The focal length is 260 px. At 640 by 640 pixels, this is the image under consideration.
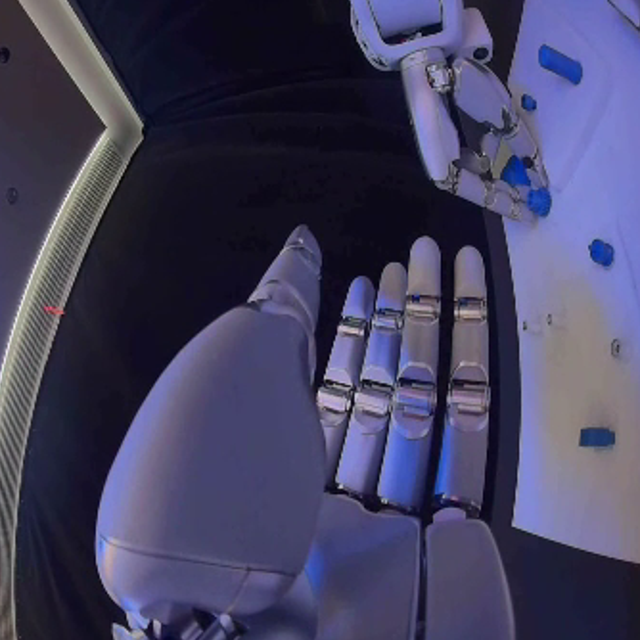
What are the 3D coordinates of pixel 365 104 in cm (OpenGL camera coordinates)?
(17.1, 59.7, -79.4)

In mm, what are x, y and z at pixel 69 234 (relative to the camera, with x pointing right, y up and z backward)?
(-1214, 367, -879)

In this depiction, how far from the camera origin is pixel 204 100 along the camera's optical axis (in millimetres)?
1063

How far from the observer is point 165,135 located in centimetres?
108.7

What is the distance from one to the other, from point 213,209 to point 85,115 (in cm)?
107.8

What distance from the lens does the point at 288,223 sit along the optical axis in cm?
69.9

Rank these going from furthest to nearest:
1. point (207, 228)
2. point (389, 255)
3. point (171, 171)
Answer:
point (171, 171), point (207, 228), point (389, 255)

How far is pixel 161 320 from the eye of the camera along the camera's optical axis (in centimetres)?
70.3

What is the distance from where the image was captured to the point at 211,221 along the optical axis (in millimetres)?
776

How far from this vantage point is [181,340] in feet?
2.171

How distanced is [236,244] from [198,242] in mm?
155

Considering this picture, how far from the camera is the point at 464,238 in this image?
583mm

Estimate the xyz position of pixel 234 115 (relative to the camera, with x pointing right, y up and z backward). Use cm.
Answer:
(-34.0, 70.5, -94.8)

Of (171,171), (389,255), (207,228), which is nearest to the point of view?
(389,255)

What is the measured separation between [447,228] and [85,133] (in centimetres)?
169.1

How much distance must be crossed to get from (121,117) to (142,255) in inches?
36.28

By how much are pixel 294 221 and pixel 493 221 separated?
19.81 inches

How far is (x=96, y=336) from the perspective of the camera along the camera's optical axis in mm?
762

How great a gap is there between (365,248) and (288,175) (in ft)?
1.069

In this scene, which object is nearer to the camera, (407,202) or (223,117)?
(407,202)

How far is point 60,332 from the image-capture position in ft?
2.755

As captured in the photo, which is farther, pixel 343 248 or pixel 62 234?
pixel 62 234

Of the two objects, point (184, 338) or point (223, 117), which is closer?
point (184, 338)
